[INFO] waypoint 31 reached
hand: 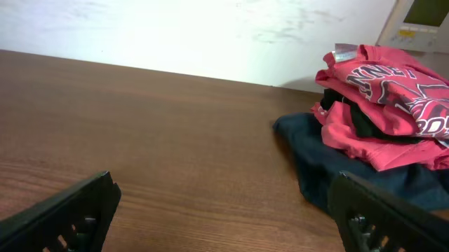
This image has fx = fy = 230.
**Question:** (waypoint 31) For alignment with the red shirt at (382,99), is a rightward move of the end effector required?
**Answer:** yes

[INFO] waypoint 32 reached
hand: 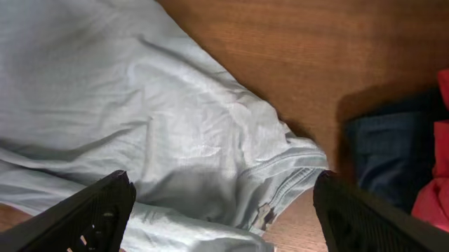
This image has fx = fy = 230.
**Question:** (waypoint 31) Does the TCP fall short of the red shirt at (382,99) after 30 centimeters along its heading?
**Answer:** no

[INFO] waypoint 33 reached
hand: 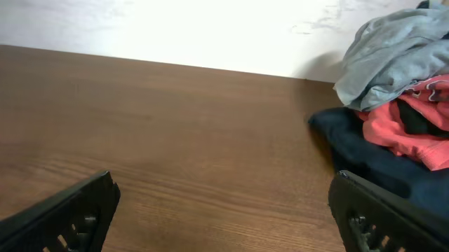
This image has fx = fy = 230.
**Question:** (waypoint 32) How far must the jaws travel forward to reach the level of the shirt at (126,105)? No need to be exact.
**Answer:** 20 centimeters

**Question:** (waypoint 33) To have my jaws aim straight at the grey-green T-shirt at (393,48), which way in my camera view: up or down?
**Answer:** up

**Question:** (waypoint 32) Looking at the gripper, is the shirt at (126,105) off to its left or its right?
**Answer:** left

